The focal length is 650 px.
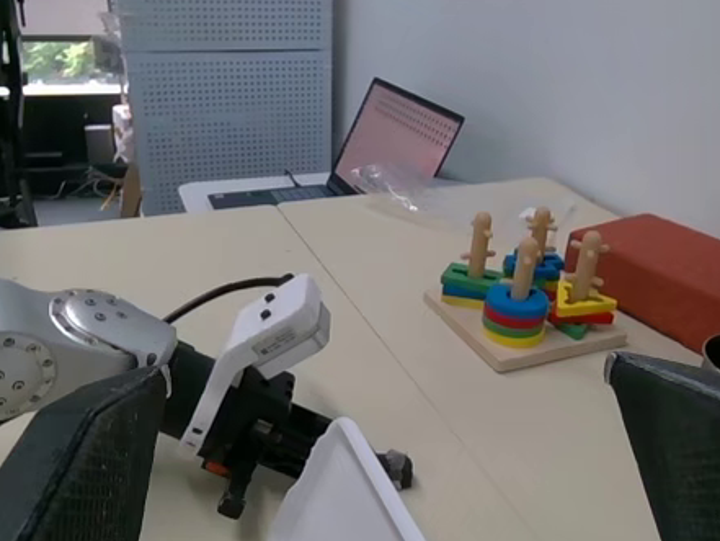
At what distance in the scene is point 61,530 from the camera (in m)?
0.061

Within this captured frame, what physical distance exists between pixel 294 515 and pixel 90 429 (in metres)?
0.254

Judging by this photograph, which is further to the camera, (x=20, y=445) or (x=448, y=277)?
(x=448, y=277)

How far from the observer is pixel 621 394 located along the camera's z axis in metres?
0.100

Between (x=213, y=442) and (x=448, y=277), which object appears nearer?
(x=213, y=442)

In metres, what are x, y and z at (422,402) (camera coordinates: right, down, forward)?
(0.045, 0.096, 0.461)

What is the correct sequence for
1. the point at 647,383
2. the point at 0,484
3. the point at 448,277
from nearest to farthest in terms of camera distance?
the point at 0,484 < the point at 647,383 < the point at 448,277

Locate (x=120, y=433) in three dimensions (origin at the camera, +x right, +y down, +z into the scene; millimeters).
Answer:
(-30, 21, 79)

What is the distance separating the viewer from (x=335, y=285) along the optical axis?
2.045 feet

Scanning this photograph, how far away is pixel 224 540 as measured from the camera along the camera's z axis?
335mm

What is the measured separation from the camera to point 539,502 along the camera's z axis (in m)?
0.378

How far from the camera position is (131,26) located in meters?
1.465

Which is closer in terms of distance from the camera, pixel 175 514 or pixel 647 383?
pixel 647 383

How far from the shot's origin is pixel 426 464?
400 mm

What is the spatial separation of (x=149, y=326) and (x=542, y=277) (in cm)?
36.3

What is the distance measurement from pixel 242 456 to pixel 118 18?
136.8 centimetres

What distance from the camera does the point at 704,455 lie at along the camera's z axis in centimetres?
7.7

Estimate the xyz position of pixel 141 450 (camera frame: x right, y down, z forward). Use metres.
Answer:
(-0.030, 0.025, 0.087)

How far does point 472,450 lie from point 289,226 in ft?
1.356

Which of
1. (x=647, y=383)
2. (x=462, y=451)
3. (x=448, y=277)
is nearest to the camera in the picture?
(x=647, y=383)

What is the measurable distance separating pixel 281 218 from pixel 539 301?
0.366m

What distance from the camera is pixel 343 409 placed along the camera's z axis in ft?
1.471

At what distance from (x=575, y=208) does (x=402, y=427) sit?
500 mm
